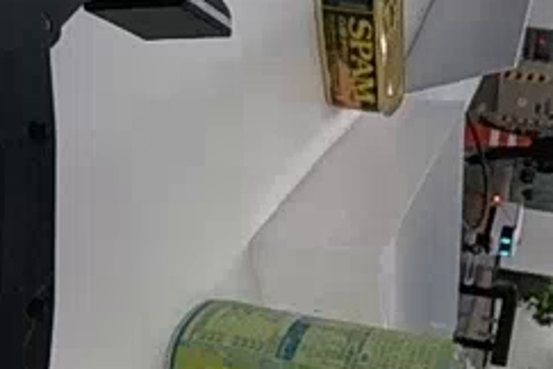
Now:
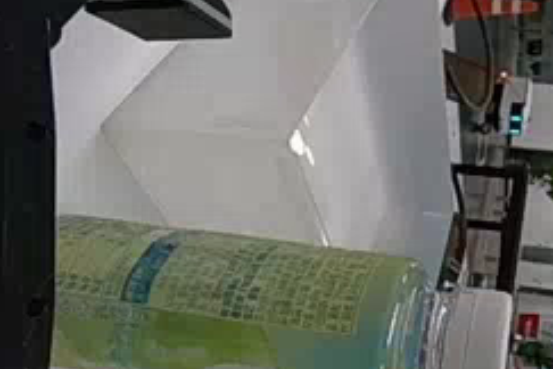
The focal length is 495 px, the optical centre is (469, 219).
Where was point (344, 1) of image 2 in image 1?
[409, 166]
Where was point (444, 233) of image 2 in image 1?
hidden
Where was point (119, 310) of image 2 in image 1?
[274, 363]
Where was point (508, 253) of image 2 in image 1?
out of view
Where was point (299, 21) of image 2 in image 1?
[378, 178]
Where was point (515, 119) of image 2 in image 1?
[505, 241]
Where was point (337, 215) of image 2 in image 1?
hidden
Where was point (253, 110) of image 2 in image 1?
[354, 239]
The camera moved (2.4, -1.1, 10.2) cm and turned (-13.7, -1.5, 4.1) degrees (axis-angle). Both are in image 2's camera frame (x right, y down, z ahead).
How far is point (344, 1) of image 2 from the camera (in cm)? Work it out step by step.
In image 1: (409, 166)
Lens distortion: small
Without the rotation = (409, 166) rotated by (13.7, 1.5, -4.1) degrees = (411, 45)
Shift in x = 411 - 344 = 67 px
Pixels from centre = 411 - 469 = -58 px
Depth = (focal length · move right - pixels from centre · move ahead) / shift = (495 · 2.4 - (-58) · 10.2) / 67 = (1188 - (-591.6)) / 67 = 1779.6 / 67 = 26.6 cm
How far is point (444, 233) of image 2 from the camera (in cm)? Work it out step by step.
In image 1: hidden, so can't triangulate
Depth by eye ≈ 57.4 cm
